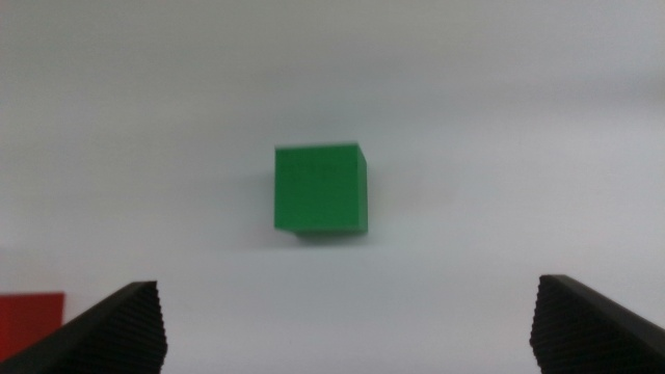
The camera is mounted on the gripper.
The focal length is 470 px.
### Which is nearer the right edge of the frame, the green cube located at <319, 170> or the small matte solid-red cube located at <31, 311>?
the green cube

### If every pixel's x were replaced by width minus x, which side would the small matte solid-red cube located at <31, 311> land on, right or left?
right

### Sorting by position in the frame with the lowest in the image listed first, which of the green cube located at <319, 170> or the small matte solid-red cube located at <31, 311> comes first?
the small matte solid-red cube

